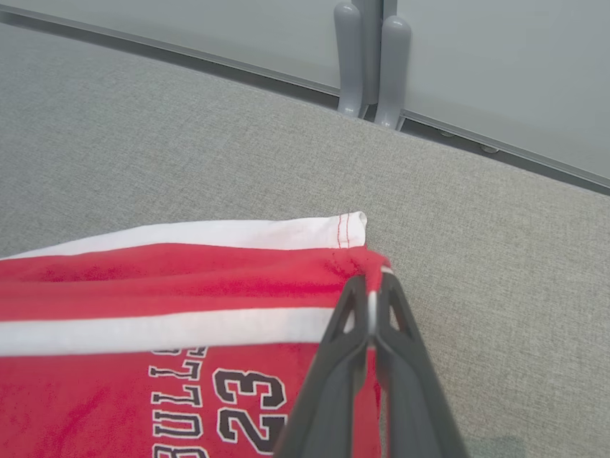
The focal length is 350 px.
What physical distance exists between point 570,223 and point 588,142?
0.36m

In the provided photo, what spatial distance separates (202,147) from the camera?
0.27 metres

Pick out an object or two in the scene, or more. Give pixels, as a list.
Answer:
- leg hem [343, 265]

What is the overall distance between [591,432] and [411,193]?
0.560 ft

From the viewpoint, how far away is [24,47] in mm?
359

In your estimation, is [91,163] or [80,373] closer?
[80,373]

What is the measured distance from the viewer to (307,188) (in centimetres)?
24.4

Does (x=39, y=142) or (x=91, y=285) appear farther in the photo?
(x=39, y=142)

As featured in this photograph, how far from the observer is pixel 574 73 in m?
0.39

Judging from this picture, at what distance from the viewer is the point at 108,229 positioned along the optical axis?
243 mm

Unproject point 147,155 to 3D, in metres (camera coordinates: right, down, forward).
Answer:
(-0.107, -0.050, 0.271)

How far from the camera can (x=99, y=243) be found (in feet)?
0.74

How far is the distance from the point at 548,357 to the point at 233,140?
0.811 feet

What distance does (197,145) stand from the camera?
27.2 centimetres

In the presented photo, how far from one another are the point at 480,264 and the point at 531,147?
433 mm

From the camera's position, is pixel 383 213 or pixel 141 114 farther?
pixel 141 114

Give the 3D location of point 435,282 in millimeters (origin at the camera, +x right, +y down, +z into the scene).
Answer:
(77, 32, 201)

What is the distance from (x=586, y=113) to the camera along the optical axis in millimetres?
425
